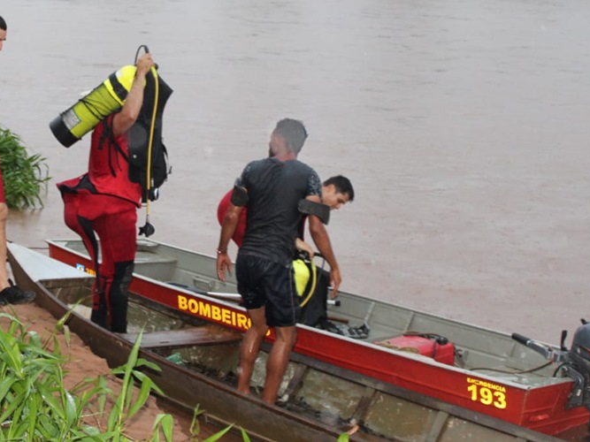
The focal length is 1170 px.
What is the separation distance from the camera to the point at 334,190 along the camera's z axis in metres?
7.24

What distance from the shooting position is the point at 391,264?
1160 cm

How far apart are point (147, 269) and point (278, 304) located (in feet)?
9.31

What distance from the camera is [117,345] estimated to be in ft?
23.2

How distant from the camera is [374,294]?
10.8 metres

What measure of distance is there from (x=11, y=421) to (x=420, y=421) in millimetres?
2589

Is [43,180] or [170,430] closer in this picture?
[170,430]

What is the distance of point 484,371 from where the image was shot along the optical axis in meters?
7.39

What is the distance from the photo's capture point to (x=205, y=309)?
773 centimetres

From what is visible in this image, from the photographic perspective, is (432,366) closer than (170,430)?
No

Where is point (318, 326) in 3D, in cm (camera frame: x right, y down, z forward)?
(15, 68, 756)

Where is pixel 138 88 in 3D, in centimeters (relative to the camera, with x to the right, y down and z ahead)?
(-90, -76, 670)

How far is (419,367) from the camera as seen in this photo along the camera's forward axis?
6.67m

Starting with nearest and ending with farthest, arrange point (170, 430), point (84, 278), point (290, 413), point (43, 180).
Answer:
point (170, 430), point (290, 413), point (84, 278), point (43, 180)

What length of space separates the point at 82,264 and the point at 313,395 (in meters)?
2.54

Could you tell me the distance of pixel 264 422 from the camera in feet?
21.8

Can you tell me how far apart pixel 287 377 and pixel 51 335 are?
5.34 feet

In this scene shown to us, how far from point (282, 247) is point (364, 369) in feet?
3.04

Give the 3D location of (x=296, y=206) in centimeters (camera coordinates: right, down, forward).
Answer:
(1, -8, 659)

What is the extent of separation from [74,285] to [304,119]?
1058 centimetres

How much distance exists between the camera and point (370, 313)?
8.23m

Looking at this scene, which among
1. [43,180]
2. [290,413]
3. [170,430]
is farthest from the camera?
[43,180]
